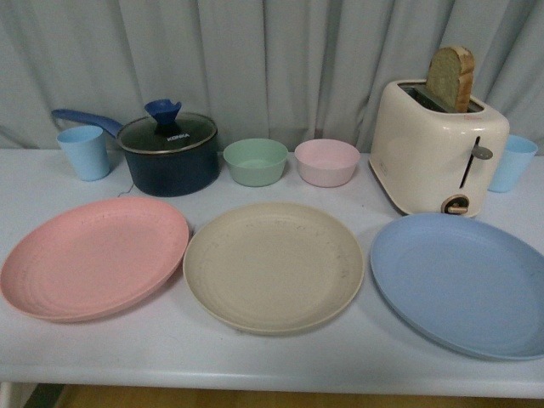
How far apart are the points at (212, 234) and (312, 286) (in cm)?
15.6
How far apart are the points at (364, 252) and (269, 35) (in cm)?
39.0
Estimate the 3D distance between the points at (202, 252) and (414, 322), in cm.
26.8
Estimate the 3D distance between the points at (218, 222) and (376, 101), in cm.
36.0
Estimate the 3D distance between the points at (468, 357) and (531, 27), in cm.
52.7
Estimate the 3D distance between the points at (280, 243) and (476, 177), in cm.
28.8
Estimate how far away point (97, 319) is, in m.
0.36
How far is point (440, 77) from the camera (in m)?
0.53
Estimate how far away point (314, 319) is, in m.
0.36
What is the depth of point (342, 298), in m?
0.38
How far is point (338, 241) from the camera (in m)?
0.46
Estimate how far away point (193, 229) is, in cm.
47.5
